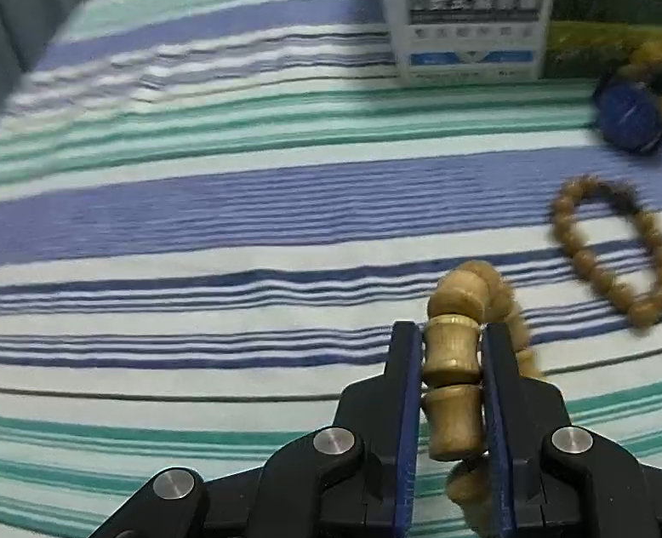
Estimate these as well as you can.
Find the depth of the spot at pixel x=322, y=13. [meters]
0.370

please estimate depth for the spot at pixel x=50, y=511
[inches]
6.8

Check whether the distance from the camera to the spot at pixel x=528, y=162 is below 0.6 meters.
Yes.

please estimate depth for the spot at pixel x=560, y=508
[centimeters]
6.7

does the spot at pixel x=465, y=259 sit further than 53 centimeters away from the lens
No.

